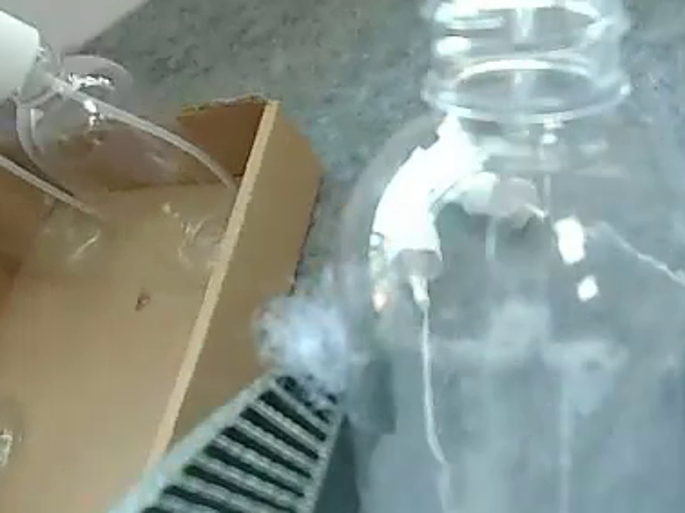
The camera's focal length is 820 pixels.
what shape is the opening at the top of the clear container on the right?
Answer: round, with a ridged neck
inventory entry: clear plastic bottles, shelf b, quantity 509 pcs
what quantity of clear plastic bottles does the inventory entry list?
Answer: the entry lists 509 pcs of clear plastic bottles.
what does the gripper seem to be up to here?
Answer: it seems to be handling or reaching for something near the clear container and the open box.
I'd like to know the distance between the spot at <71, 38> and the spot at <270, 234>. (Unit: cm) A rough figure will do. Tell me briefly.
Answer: The distance is about 23 cm.
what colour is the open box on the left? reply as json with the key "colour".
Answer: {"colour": "brown"}
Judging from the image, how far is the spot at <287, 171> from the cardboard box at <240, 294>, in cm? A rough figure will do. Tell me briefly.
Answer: Roughly 5 cm in a straight line.
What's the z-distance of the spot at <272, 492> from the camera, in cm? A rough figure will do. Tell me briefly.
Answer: Roughly 10 cm.
